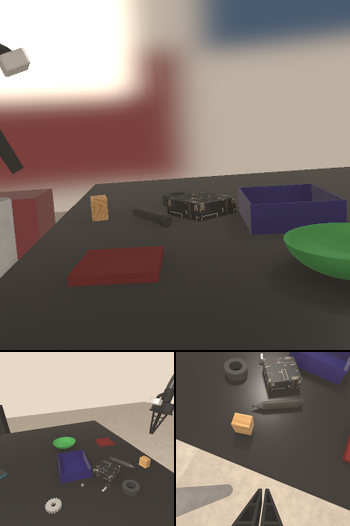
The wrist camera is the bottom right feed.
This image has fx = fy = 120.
Measure the marker at 280,404 to the block at 243,423, straight line.
a) 15.6 centimetres
b) 10.0 centimetres
b)
Depth to pixel 222,458, please.
a) 173.4 centimetres
b) 104.0 centimetres
b)
Quick one: how much further out is the key at 261,359 than the marker at 280,404?
a) 3.5 centimetres
b) 6.7 centimetres
b)
Tell me whether pixel 219,480 is closer to the camera than the block at 243,423.
a) Yes
b) No
b)
Could you check which is nearer to the camera, pixel 322,496 or the box at 281,373?
a) the box at 281,373
b) pixel 322,496
b)
Determine whether pixel 297,518 or the tray at 323,367 is closer to the camera.
a) the tray at 323,367
b) pixel 297,518
a)
Camera distance of pixel 339,454?
a) 23.8 centimetres
b) 37.9 centimetres
c) 14.9 centimetres
a)
Need depth of pixel 235,359 from the camera.
a) 30.7 centimetres
b) 49.4 centimetres
a)
